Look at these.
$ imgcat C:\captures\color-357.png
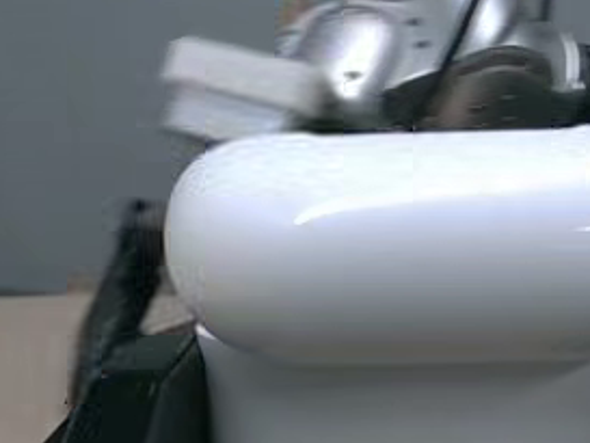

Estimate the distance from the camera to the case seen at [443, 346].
7.9 cm.
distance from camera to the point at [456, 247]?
7.5 cm.
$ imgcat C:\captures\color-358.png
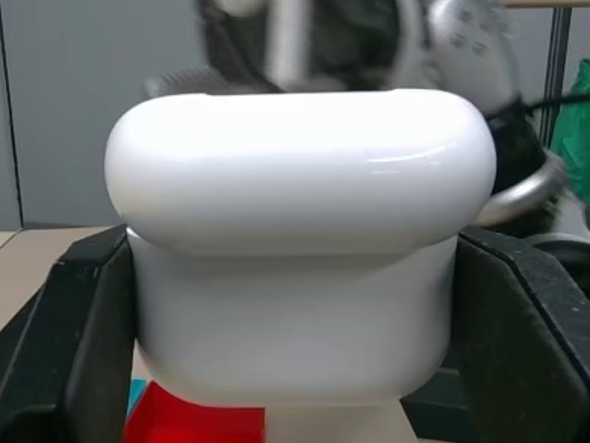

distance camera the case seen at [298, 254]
8.4 cm.
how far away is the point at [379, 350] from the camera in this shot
9.1 cm.
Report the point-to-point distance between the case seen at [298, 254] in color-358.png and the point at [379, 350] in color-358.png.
2.0 cm.
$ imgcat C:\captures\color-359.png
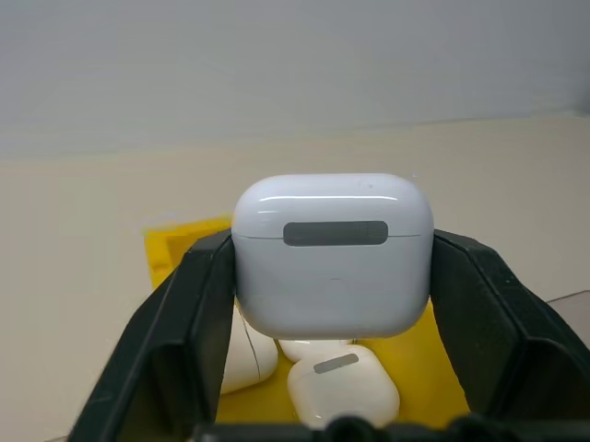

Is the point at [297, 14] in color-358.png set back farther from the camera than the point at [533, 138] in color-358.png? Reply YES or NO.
NO.
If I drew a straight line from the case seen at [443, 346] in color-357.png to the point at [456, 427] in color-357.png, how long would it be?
1.2 cm.
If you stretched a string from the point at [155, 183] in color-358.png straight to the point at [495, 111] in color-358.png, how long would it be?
25.1 cm.
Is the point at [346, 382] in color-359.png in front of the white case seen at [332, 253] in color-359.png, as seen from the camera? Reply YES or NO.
NO.
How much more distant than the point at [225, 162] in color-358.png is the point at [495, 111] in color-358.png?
21.9 cm.
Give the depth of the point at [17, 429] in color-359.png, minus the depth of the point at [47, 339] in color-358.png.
9.7 cm.
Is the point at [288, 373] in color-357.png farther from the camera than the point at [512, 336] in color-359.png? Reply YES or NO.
YES.
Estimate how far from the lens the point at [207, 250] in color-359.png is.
8.1 cm.
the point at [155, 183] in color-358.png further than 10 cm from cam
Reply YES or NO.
NO.
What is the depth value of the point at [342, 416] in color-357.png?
8.7 cm.
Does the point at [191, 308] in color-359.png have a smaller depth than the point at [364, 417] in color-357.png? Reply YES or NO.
YES.
